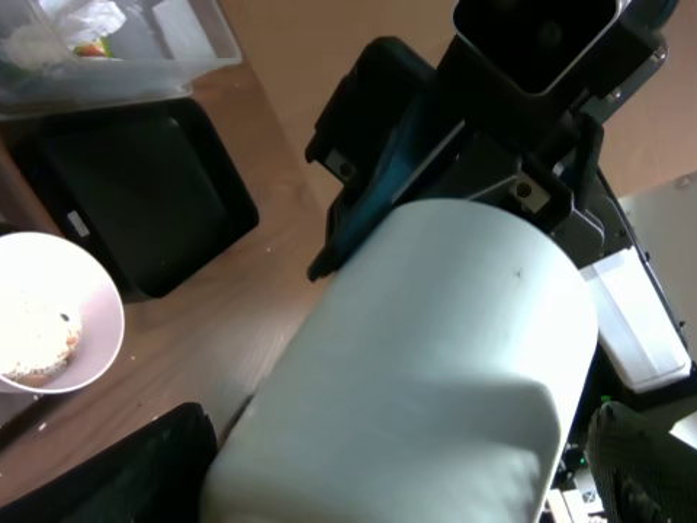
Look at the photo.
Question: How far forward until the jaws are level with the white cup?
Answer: About 24.9 cm.

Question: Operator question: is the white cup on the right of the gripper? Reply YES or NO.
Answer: NO.

